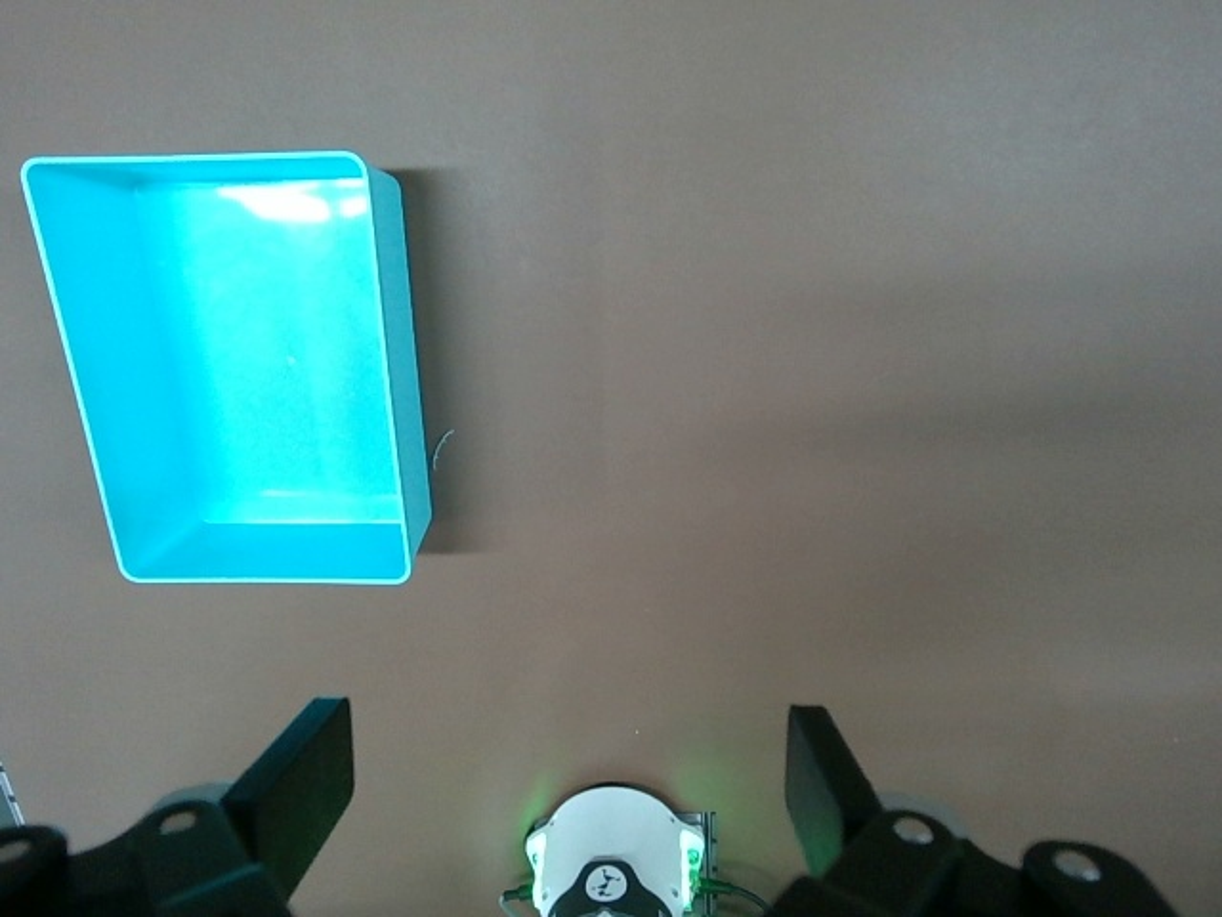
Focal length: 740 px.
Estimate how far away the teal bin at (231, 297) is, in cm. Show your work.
Real span ≈ 26.4 cm
Edge pixels: (73, 384), (415, 352)
Apparent span = √((415 − 73)² + (384 − 352)²) = 343 px
Distance from the camera = focal length × real span / apparent span = 740 × 26.4 / 343 = 57.0 cm
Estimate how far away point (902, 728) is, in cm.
74.6
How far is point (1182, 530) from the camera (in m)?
0.67
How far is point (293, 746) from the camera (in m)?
0.13
